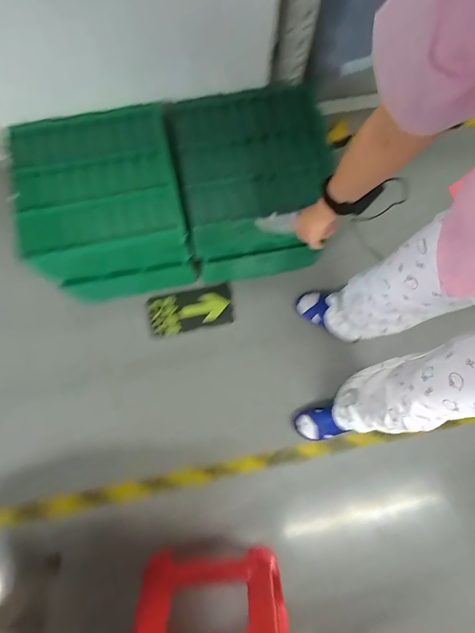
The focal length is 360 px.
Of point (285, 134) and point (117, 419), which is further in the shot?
point (117, 419)

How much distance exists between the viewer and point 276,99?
918 millimetres

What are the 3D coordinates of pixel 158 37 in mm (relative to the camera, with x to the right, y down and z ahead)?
(-201, -710, 926)

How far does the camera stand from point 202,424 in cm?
108.5

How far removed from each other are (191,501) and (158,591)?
0.228 metres

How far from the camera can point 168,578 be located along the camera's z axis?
2.845 feet

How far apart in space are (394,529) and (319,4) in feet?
4.483

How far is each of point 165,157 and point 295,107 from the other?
0.352m

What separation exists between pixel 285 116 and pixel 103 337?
77.8 centimetres

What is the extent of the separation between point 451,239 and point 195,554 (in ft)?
3.068

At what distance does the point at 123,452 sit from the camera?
1033 mm

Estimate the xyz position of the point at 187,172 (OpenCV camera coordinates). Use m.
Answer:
(-0.125, -0.358, 0.903)

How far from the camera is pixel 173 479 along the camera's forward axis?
3.359 ft

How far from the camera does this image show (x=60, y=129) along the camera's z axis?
867 mm

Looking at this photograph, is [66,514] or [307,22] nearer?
[307,22]

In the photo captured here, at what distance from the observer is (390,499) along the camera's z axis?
1.064 metres

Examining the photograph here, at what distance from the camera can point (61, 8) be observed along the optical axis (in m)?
0.703

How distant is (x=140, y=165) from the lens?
0.881 metres

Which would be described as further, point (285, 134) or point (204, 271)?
point (204, 271)

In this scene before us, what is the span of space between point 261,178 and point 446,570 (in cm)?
114.9

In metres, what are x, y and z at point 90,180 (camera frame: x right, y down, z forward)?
(-0.351, -0.325, 0.868)
